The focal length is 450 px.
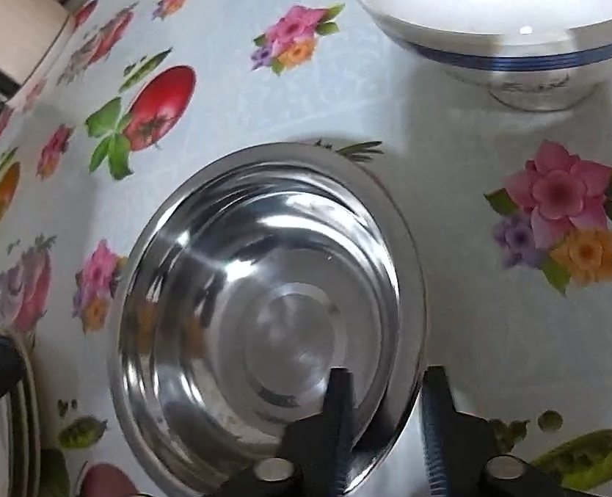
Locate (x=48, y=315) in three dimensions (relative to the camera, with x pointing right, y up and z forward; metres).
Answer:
(-0.179, -0.043, 0.273)

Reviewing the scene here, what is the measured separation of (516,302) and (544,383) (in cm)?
2.9

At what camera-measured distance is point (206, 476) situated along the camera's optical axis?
0.450 ft

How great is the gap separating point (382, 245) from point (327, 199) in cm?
2.9

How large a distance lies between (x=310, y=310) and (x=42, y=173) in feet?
1.030

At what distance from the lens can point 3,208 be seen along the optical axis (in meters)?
0.382

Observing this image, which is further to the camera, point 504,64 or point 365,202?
point 365,202

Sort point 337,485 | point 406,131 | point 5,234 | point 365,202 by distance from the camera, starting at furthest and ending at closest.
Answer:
1. point 5,234
2. point 406,131
3. point 365,202
4. point 337,485

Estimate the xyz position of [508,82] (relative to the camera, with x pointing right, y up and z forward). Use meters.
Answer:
(0.053, 0.045, 0.106)

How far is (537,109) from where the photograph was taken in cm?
15.4

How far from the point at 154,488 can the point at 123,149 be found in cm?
20.9

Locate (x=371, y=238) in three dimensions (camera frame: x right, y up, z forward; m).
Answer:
(0.020, 0.003, 0.136)

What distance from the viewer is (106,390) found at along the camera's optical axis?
0.221 meters

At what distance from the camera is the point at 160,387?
0.536ft

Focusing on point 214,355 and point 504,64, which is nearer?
point 504,64

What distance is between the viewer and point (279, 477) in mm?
75

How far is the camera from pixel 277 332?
17.1 cm

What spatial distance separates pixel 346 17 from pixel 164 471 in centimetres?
22.9

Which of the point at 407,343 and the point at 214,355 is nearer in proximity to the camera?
the point at 407,343

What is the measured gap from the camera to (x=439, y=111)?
17.5 cm

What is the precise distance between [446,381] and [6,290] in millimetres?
366

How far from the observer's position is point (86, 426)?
22.3 centimetres

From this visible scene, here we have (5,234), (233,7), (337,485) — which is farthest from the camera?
(5,234)
